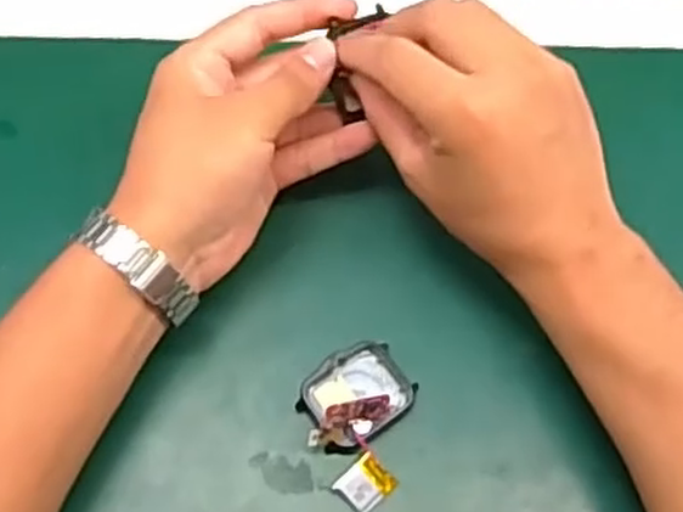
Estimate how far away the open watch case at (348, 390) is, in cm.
39.6
